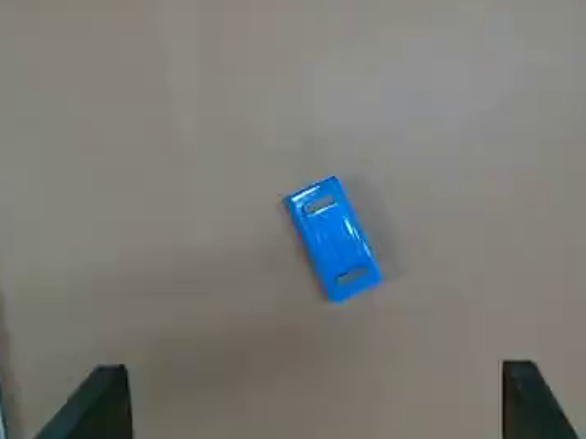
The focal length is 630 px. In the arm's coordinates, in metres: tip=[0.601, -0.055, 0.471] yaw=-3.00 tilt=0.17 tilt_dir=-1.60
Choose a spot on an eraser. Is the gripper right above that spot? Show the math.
Eraser: at (330, 239)
Spot straight below the gripper: (336, 227)
Offset right in the image ≈ -0.006 m
Offset up in the image ≈ -0.011 m
Image right, in the arm's axes = (cos(yaw), sin(yaw)) = (cos(-3.00), sin(-3.00)) = (-0.990, -0.141)
Image up, in the arm's axes = (-sin(yaw), cos(yaw)) = (0.141, -0.990)
Move = offset right × image right + offset up × image up = -0.006 × (-0.990, -0.141) + (-0.011) × (0.141, -0.990) = (0.004, 0.012) m
Goal = tip + move = (0.601, -0.055) + (0.004, 0.012) = (0.605, -0.043) m
Distance to move = √(0.004² + 0.012²) = 0.013 m
Lined up (within 0.02 m)? 0.013 < 0.02, so yes
